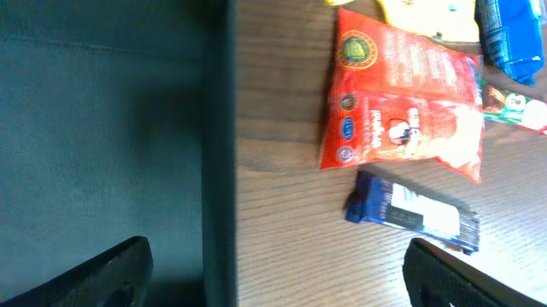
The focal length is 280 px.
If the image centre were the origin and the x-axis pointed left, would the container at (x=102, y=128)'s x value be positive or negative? positive
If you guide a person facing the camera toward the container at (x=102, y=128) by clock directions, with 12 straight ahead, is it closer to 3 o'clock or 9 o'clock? 3 o'clock
